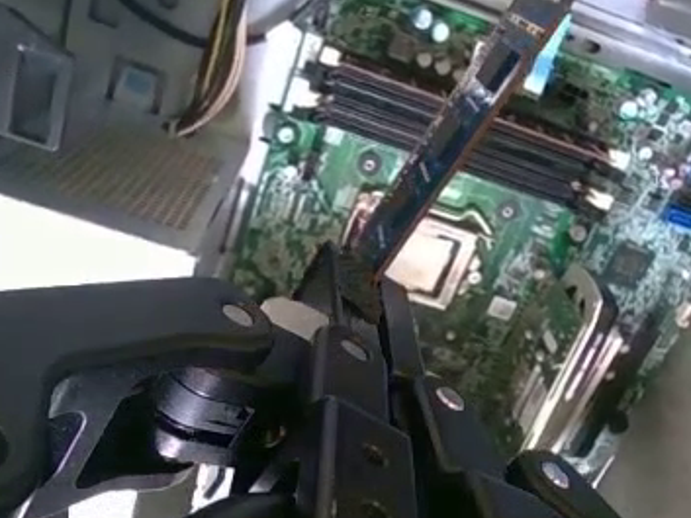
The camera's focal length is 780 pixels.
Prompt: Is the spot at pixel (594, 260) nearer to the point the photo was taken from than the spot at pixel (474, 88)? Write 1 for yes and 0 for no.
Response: 0

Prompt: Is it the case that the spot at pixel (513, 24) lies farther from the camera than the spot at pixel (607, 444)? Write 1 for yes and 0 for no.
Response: 0

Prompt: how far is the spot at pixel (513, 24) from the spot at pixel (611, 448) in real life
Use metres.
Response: ~0.352 m.

